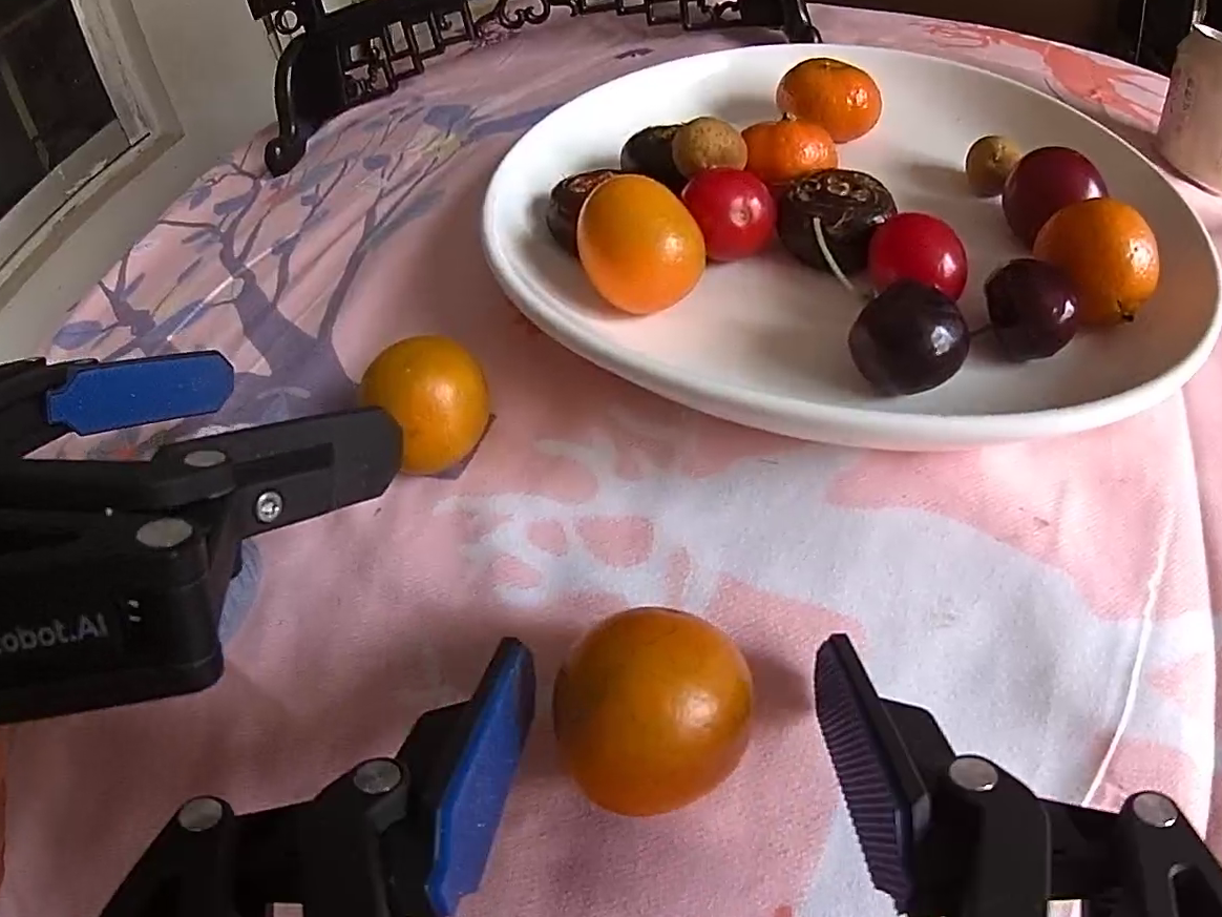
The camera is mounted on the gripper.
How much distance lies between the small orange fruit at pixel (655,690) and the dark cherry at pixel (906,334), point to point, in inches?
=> 3.9
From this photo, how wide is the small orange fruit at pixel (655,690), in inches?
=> 1.3
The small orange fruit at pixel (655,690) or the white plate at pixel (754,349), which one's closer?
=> small orange fruit
